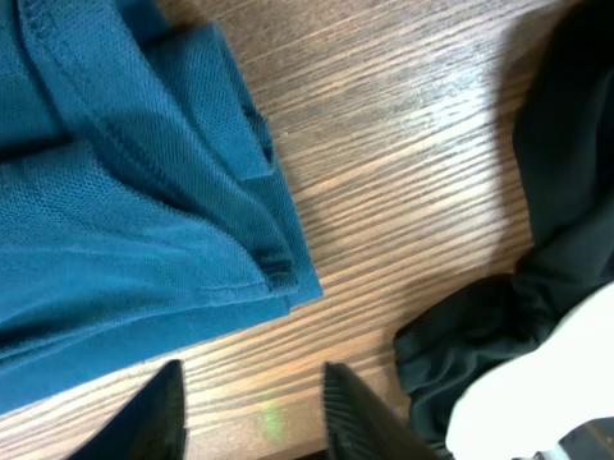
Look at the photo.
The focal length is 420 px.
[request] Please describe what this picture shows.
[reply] A wrist-mounted camera view shows a folded blue fabric item on a wood-grain surface, with black and white fabric at the right and dark gripper fingers at the bottom edge.
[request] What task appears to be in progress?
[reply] Folding or sorting clothes.
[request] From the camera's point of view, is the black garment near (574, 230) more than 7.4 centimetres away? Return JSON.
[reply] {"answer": true}
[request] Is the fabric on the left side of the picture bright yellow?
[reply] No, it is blue.
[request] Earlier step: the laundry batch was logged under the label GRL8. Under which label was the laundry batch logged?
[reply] GRL8
